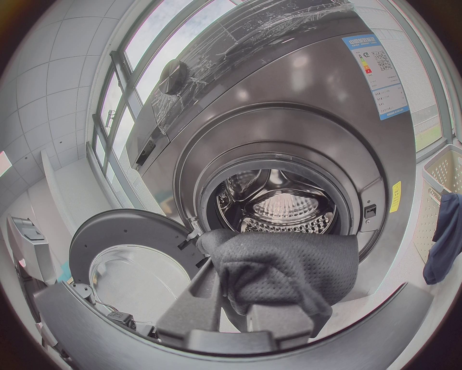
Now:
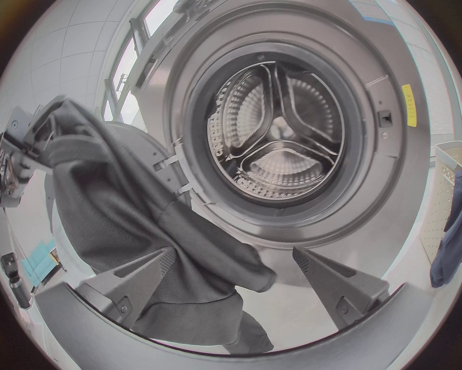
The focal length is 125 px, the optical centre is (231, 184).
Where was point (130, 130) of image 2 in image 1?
[148, 219]
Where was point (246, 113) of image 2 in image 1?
hidden
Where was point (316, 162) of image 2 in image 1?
[314, 201]
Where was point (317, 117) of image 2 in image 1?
hidden
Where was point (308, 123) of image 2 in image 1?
hidden
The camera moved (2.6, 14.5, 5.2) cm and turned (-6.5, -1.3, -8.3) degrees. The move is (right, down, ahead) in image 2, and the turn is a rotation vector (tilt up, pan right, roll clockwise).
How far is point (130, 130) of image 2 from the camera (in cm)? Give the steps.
Same point in image 1: (148, 219)
Lens distortion: too large to triangulate
Depth ~ 21.8 cm
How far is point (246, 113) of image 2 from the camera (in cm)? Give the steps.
Same point in image 1: hidden, so can't triangulate
Depth ~ 44.5 cm
